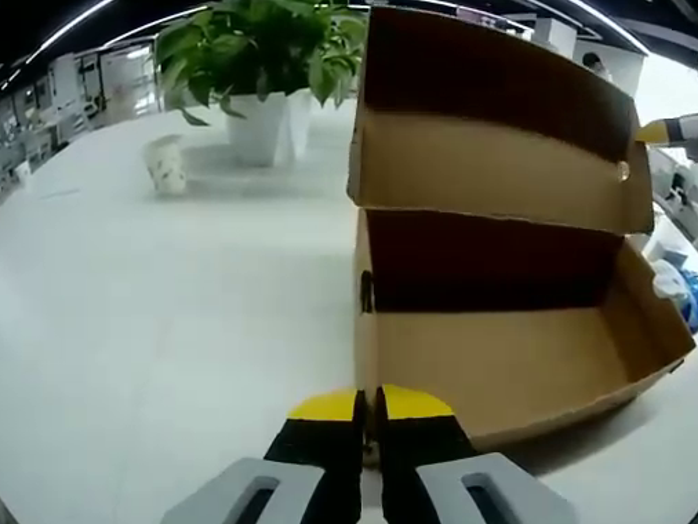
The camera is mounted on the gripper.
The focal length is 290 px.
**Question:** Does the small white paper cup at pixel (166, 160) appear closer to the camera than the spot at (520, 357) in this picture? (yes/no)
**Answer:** No

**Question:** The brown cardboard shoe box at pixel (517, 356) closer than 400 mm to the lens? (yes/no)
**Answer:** Yes

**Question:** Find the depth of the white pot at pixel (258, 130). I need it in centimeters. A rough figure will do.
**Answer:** 41 cm

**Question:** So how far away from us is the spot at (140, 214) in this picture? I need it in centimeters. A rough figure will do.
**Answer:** 36 cm

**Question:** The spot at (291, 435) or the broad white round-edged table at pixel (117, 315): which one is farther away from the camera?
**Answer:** The broad white round-edged table at pixel (117, 315)

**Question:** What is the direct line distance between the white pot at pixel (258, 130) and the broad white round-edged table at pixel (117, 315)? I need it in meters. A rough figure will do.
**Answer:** 0.33 m

